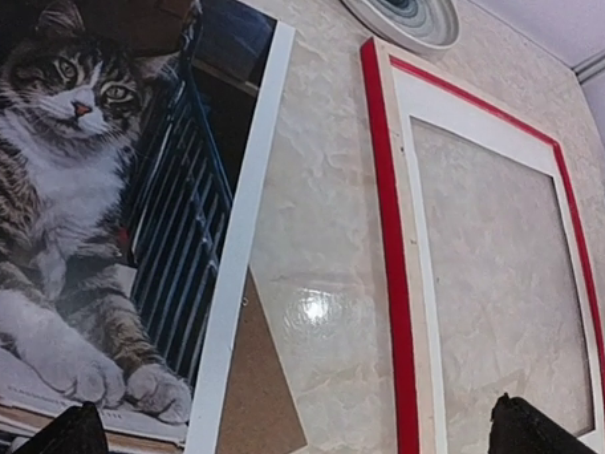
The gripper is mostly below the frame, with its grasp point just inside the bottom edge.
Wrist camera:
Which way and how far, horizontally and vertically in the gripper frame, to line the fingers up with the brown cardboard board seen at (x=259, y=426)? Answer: left 1.7 cm, down 12.4 cm
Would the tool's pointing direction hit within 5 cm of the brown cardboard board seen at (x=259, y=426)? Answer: nope
